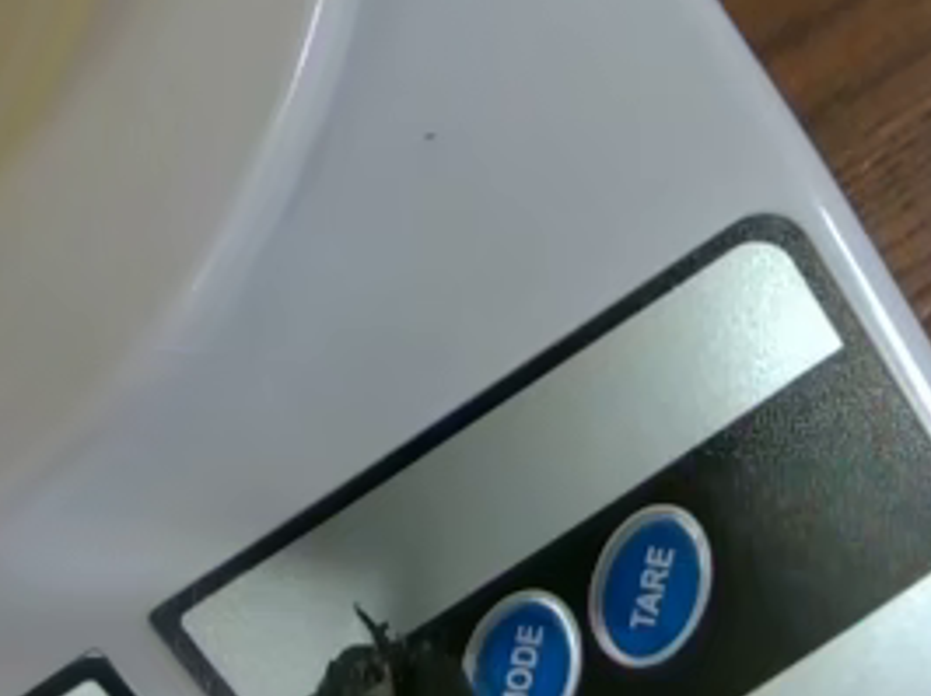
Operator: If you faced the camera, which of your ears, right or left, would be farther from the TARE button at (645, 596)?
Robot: right
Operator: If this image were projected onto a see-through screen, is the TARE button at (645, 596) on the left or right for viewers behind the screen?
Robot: left
